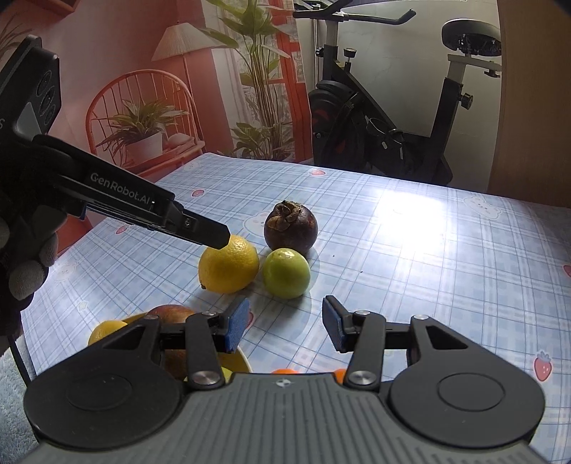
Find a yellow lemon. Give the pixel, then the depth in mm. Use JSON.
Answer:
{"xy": [228, 266], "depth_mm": 245}

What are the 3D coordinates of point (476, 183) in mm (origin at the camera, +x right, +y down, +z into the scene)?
(909, -243, 997)

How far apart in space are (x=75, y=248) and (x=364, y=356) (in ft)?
1.83

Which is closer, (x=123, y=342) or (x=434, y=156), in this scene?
(x=123, y=342)

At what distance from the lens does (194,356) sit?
6.6 cm

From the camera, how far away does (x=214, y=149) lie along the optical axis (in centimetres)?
99.3

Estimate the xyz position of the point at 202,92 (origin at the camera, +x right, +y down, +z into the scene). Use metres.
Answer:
(-0.296, -0.529, 0.852)

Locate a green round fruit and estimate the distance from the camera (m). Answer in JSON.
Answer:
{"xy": [286, 273], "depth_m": 0.237}

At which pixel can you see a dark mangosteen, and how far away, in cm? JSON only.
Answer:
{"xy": [291, 225], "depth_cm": 27.3}

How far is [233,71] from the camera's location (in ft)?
2.86

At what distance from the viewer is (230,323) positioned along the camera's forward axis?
97 millimetres

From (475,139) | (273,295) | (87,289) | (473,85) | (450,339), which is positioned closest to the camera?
(450,339)

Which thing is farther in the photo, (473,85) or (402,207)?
(473,85)

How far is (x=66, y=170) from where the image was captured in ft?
0.29

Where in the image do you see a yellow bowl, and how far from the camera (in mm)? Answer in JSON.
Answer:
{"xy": [239, 361], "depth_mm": 183}

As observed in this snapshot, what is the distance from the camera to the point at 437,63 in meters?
0.84

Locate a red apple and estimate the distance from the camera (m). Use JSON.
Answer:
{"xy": [171, 312], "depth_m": 0.183}

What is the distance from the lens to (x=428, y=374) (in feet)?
0.17

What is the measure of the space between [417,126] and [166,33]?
1.17 metres

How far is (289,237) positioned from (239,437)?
0.783ft

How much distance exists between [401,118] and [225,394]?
4.606 ft

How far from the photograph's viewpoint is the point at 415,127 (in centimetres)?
112.5
